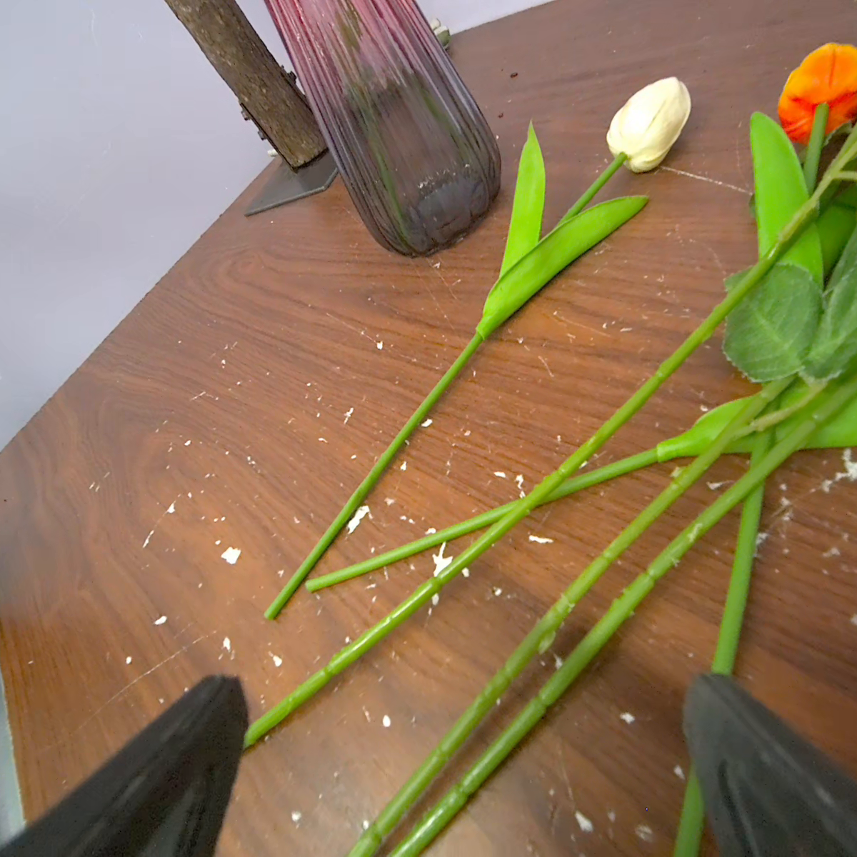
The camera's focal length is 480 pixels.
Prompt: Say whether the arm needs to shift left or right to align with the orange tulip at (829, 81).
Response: right

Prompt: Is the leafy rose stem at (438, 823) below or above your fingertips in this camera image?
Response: below

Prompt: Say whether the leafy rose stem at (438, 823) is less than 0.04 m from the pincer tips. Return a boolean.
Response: false

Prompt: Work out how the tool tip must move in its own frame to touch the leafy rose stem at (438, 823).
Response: left: 0.2 cm, down: 8.2 cm, forward: 2.0 cm

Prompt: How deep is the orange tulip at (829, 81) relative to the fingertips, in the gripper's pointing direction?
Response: about 18.1 cm

